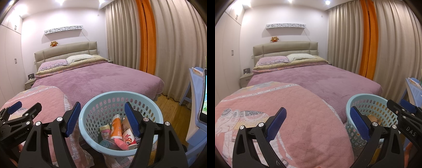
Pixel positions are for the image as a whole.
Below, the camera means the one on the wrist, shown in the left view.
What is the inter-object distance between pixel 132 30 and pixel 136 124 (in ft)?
6.739

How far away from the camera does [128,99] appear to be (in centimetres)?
33.4

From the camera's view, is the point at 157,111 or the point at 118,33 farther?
the point at 118,33

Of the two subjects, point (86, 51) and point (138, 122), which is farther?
point (86, 51)

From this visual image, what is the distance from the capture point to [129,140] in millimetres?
228

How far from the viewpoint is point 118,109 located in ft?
1.188

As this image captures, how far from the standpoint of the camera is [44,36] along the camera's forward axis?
145.9 cm

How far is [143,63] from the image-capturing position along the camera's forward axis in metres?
1.628

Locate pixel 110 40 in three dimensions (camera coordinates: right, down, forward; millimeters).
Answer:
(218, -1436, 2353)

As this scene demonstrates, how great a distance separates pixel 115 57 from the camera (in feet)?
7.785

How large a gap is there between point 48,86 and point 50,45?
2061 millimetres

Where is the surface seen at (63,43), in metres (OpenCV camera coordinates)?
(-1.142, -1.178, 1.881)

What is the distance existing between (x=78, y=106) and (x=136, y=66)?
190.4 centimetres

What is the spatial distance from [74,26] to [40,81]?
5.828 ft

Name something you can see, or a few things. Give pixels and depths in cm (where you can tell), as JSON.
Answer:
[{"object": "small pink packet", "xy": [105, 132], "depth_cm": 29.8}, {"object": "blue desk", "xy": [194, 103]}, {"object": "tablet", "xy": [204, 98]}, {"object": "pink wrapper", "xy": [121, 143], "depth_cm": 20.5}, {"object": "orange bottle", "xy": [116, 127], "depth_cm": 28.5}, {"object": "light blue perforated basket", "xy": [90, 107], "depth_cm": 28.1}]

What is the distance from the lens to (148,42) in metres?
1.295

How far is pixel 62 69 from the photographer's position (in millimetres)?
1443

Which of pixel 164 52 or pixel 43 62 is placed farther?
pixel 43 62
